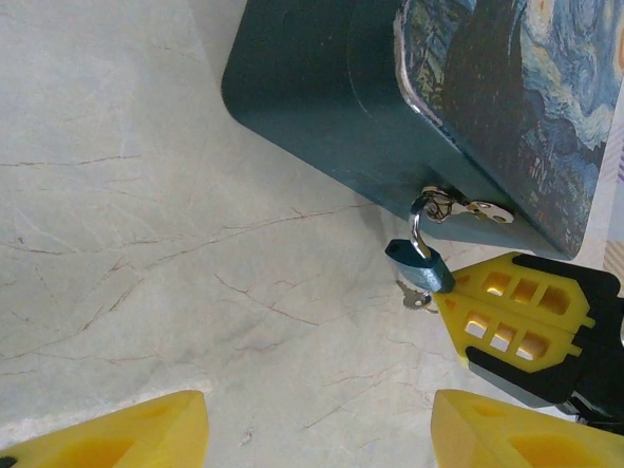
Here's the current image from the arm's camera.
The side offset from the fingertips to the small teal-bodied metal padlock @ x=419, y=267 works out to 41 mm right.
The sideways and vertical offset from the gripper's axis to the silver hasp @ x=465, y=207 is 54 mm right and 21 mm up.
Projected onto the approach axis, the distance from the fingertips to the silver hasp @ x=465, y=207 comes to 77 mm.
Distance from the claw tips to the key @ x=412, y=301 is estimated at 157 mm.
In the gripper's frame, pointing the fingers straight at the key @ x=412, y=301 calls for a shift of 55 mm right and 57 mm down.
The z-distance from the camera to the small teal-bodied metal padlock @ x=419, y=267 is 167 mm.
